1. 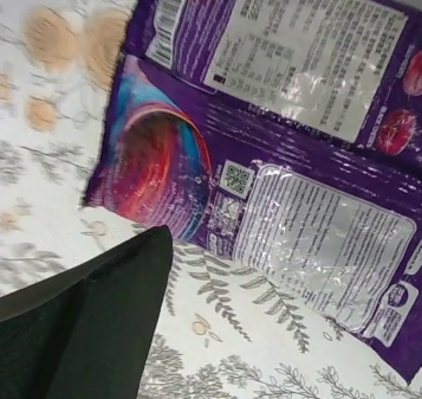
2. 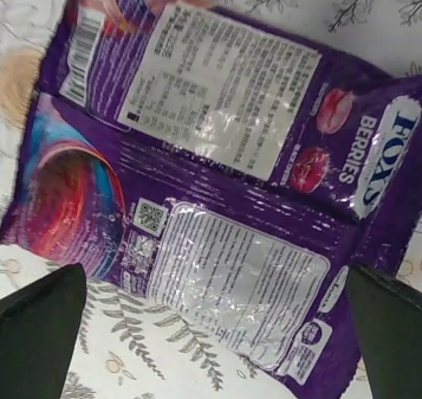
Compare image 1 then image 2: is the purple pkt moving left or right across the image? Left
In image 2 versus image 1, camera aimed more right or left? Right
